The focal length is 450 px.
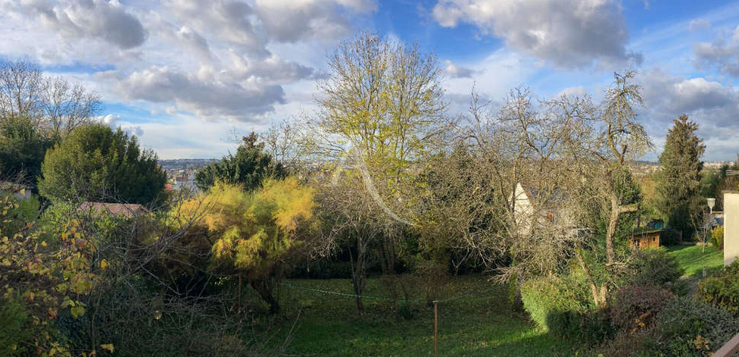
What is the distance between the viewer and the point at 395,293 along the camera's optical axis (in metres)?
11.9

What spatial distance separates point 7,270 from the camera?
13.8 ft

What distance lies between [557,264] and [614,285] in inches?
56.4

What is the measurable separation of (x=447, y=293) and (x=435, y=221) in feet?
8.32

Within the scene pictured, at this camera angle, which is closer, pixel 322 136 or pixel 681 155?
pixel 322 136

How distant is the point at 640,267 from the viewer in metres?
9.45

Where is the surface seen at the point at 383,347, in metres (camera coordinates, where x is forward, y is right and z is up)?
(9.62, 0.30, -3.57)

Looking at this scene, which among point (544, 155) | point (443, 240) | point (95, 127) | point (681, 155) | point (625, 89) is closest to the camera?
point (625, 89)

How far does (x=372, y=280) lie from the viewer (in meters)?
15.9

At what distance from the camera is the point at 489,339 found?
10.0m

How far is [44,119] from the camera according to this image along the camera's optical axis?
24.4 metres

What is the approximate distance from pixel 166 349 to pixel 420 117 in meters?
11.5

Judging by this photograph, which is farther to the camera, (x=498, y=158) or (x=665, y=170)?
(x=665, y=170)

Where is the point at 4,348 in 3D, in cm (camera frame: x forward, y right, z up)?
(298, -239, -111)

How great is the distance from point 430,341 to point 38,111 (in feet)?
81.2

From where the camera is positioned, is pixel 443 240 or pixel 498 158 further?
pixel 443 240

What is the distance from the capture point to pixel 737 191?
37.0 ft

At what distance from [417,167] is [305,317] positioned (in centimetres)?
584

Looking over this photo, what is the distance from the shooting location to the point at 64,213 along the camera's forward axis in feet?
19.2

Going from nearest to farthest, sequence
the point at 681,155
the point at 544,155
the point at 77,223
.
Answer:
the point at 77,223 → the point at 544,155 → the point at 681,155

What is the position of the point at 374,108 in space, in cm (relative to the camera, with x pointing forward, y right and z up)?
(1508, 17, 234)

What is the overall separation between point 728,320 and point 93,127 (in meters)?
22.0

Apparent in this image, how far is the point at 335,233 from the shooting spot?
12.1m
